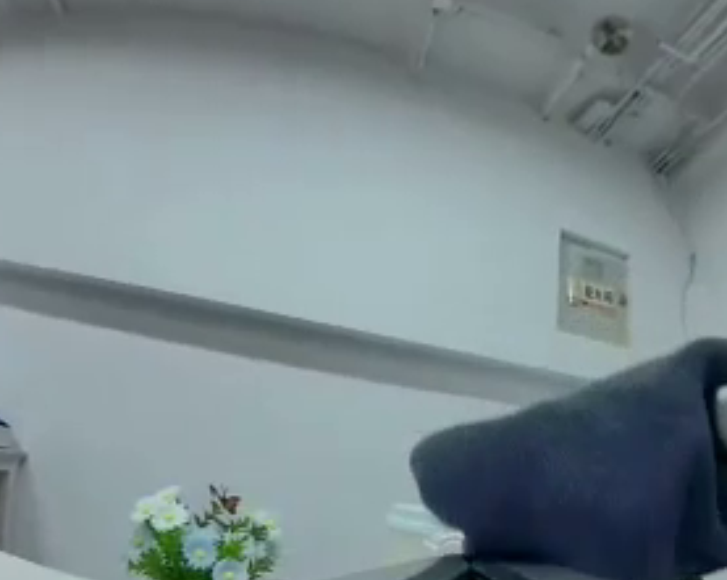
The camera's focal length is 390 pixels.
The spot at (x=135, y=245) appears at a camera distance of 1.67 m.
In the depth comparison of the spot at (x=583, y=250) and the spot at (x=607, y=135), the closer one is the spot at (x=583, y=250).
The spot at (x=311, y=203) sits 1.81 m from the camera.
